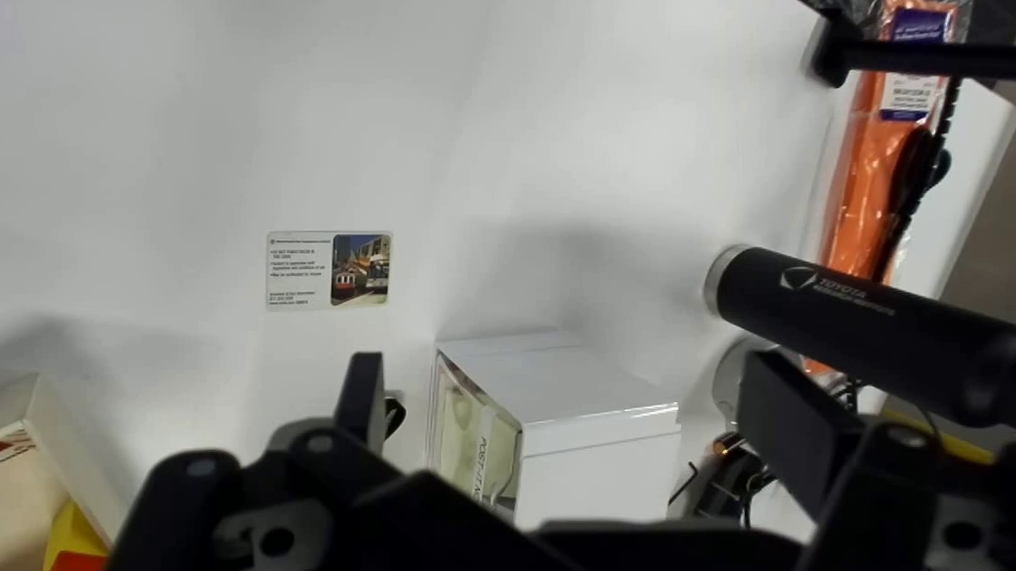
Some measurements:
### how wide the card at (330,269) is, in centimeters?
Approximately 5.1 cm.

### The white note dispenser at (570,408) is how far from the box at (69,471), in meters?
Straight line: 0.292 m.

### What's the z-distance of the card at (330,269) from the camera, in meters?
It's roughly 0.446 m from the lens.

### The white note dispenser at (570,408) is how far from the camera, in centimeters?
Roughly 40.1 cm.

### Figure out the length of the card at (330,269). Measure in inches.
It's about 3.3 in long.

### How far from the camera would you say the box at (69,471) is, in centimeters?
Roughly 38.0 cm.

